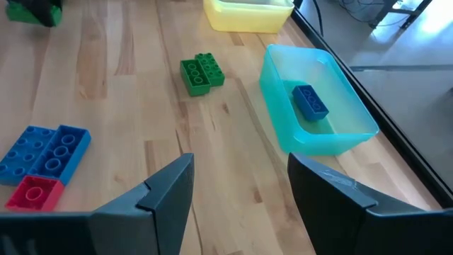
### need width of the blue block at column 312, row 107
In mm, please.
The blue block at column 312, row 107: about 38 mm.

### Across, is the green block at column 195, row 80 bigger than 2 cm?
yes

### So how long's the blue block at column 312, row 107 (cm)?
Roughly 6.9 cm at its longest.

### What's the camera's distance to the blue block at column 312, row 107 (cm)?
37.6 cm, roughly.

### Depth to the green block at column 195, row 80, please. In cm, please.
The green block at column 195, row 80 sits about 36.3 cm away.

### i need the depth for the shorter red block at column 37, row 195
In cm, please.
About 22.3 cm.

